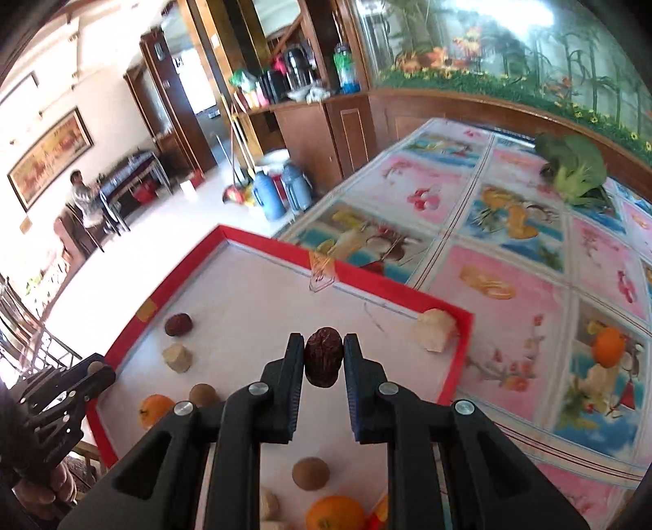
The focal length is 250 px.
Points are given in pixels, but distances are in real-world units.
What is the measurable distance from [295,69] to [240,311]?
170.0 centimetres

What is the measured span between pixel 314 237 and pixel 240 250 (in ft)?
0.265

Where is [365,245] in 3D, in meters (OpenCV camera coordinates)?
(0.041, -0.030, 0.242)

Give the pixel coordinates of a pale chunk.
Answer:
[601,377]

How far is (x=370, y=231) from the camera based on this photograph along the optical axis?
0.253 meters

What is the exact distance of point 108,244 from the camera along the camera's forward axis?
2.572 metres

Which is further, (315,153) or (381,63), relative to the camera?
(315,153)

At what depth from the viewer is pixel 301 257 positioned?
21.2 centimetres

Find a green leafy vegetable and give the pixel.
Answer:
[575, 167]

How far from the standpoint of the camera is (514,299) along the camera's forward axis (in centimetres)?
16.5

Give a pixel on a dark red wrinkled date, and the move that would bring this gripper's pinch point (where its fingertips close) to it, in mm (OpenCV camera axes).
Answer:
(324,358), offset (-1, 1, -20)

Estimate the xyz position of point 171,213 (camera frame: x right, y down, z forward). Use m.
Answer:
(-1.732, -0.706, 2.435)

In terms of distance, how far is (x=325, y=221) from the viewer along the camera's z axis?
27.1 cm

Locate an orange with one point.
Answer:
[608, 347]

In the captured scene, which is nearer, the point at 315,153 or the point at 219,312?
the point at 219,312

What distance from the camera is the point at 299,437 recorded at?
13.5 cm

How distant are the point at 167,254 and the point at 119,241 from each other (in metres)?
1.537

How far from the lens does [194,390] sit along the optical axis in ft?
0.475

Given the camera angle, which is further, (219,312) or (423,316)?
(219,312)

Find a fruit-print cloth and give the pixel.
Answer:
(509, 253)

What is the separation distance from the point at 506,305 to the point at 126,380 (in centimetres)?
35.7

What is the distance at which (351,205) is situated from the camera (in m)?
0.283
